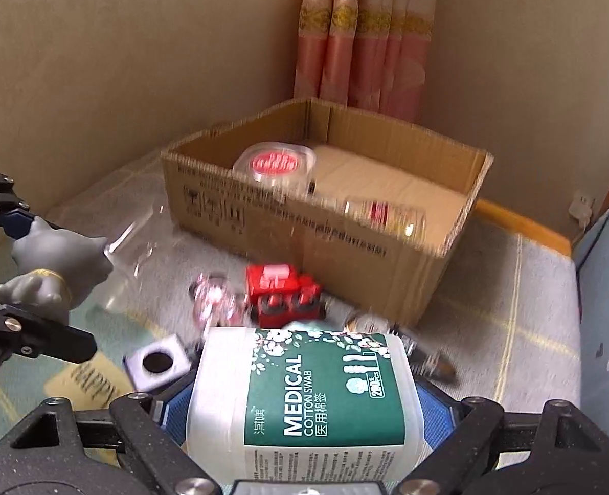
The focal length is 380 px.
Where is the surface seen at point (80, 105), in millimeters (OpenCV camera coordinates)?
(-268, -180, 382)

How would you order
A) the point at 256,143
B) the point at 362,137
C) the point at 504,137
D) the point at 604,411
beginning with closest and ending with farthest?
the point at 256,143 < the point at 362,137 < the point at 604,411 < the point at 504,137

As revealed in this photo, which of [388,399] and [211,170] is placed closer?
[388,399]

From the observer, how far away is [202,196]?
0.317 m

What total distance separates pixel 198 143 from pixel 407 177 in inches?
9.99

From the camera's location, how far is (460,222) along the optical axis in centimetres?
26.7

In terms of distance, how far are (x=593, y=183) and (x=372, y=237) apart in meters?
1.294

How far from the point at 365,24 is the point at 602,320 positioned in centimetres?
87.9

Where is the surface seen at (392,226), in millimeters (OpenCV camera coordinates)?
(67, -17, 287)

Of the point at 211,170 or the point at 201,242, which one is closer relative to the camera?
the point at 211,170

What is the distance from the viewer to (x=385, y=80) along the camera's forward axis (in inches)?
33.46

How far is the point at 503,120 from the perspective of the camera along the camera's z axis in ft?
3.766

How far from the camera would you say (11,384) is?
8.06 inches

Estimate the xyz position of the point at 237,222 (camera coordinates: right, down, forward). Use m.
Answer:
(-0.055, -0.021, 0.312)

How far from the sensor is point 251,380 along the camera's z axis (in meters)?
0.117

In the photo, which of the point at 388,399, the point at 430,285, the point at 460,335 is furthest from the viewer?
the point at 460,335

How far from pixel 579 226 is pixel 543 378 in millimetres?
1191

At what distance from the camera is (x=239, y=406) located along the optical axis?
108 mm

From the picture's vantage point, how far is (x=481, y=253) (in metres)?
0.367

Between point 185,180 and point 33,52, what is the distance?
246 millimetres

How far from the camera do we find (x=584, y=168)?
1.056m

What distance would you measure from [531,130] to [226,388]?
1.362 metres

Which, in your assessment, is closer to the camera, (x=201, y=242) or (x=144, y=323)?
(x=144, y=323)
